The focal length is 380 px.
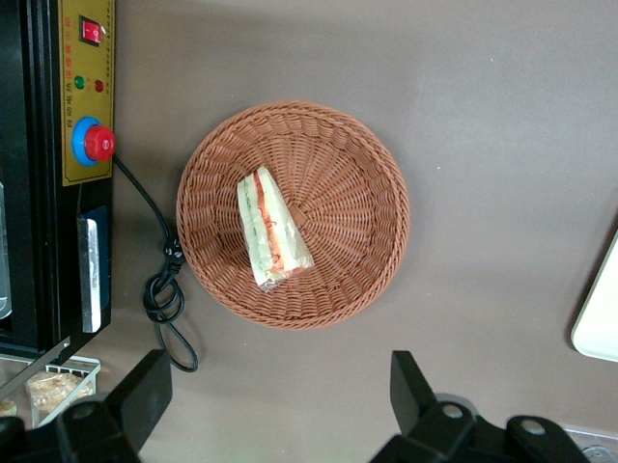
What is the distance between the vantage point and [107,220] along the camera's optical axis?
1.681ft

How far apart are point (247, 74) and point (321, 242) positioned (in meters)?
0.237

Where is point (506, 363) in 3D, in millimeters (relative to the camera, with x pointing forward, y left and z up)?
(562, -294, -192)

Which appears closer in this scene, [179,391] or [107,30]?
[107,30]

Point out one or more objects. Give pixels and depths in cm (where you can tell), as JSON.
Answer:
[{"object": "sandwich", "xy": [269, 231], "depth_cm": 42.8}, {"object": "looped black cable", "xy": [164, 290]}]

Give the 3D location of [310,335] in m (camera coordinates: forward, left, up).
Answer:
(0.570, 0.002, -0.150)

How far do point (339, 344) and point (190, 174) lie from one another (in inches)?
12.93

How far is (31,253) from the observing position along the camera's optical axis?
16.06 inches

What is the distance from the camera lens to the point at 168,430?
638 millimetres

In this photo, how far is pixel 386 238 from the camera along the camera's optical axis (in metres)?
0.479

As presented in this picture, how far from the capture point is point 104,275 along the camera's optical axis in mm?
515

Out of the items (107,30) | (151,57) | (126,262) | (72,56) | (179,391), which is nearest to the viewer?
(72,56)

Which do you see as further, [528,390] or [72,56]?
[528,390]

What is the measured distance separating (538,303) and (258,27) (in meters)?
0.533

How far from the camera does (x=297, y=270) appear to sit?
432mm

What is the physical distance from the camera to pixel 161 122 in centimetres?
49.9

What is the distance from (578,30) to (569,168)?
0.528 feet

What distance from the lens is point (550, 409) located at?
57.8 cm
